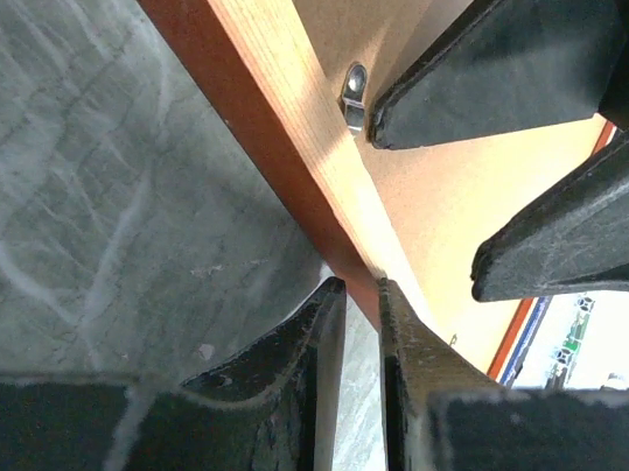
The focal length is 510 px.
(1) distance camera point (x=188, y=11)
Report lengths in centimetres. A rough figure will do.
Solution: 8 cm
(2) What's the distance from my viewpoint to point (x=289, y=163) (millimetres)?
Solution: 105 mm
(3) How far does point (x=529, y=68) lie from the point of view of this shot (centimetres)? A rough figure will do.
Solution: 13 cm
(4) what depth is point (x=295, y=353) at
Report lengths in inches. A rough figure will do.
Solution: 4 in
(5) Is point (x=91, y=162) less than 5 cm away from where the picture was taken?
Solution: no
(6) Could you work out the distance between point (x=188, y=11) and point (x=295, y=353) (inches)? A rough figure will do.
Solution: 2 in
